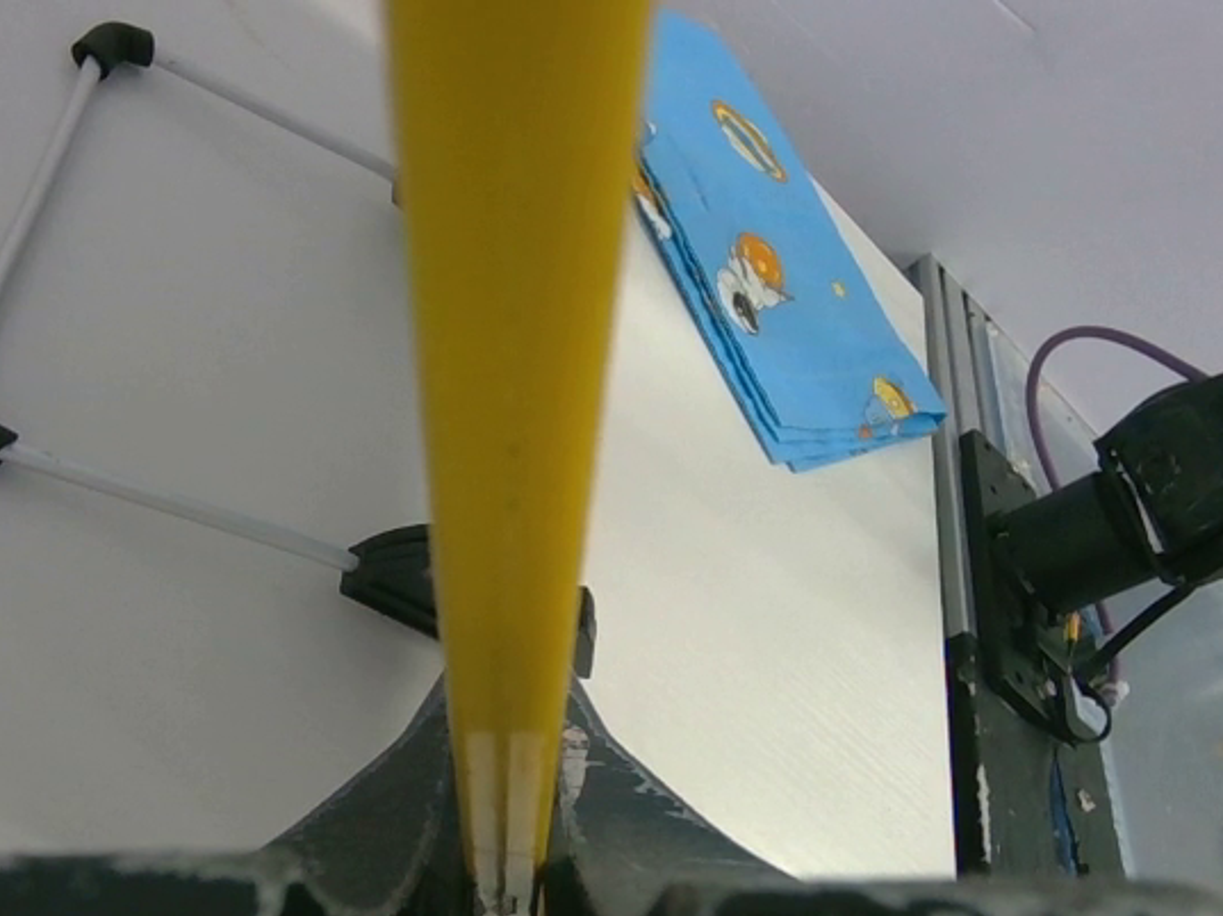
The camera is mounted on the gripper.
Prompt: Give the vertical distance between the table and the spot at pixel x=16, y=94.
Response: 0 inches

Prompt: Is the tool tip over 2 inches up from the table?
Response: yes

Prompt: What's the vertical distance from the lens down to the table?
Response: 8 inches

